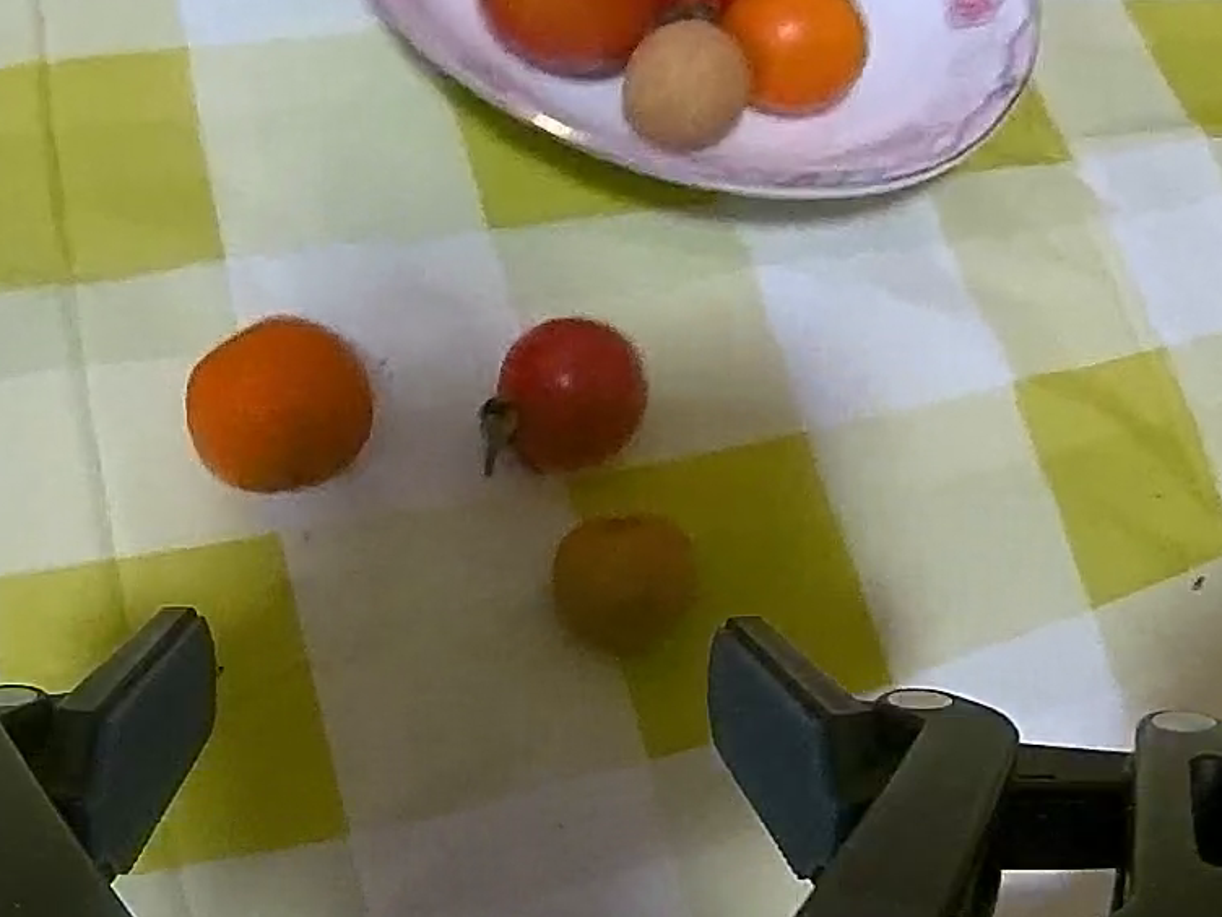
Someone sees this photo reflected in a mirror. Which half, left or right, should they look at to find the orange fruit at [278, 402]?
Right.
If the orange fruit at [278, 402] were knocked straight sideways toward the closer of the photo's left and right edges, which edge would it head for, left or right?
Left.
